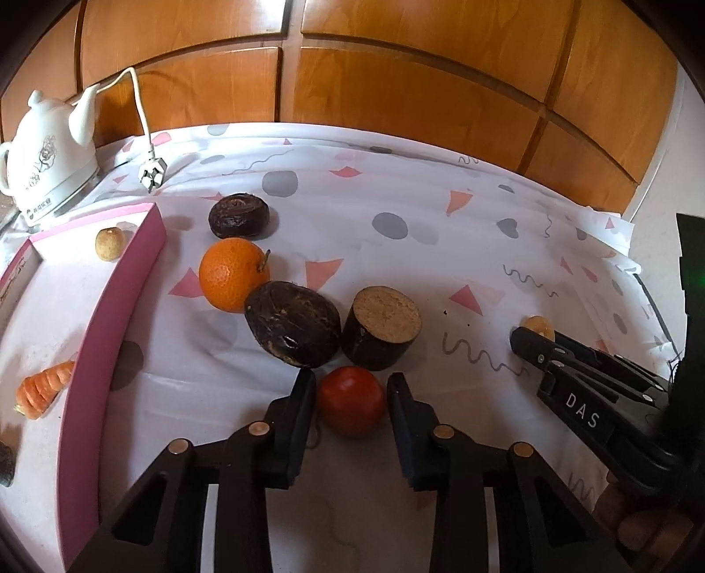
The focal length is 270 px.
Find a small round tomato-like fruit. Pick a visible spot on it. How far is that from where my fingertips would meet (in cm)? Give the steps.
Where the fingertips would meet: at (349, 378), depth: about 13.1 cm
Small round tomato-like fruit: at (350, 406), depth: about 10.0 cm
Forward = object depth - fingertip depth = 10.0 - 13.1 = -3.1 cm
Right of the fingertips: about 0.1 cm
Down from the fingertips: about 0.3 cm
Distance = sqrt(forward^2 + right^2 + down^2) = sqrt((-3.1)^2 + 0.1^2 + 0.3^2) = 3.1 cm
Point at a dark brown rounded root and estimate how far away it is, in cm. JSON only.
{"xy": [292, 324], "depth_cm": 10.7}
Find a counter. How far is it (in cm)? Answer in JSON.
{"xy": [397, 246], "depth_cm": 20.2}
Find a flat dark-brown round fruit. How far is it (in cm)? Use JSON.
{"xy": [238, 216], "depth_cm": 16.4}
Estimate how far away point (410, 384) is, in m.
0.132
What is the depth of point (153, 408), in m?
0.094
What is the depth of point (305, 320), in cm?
11.2
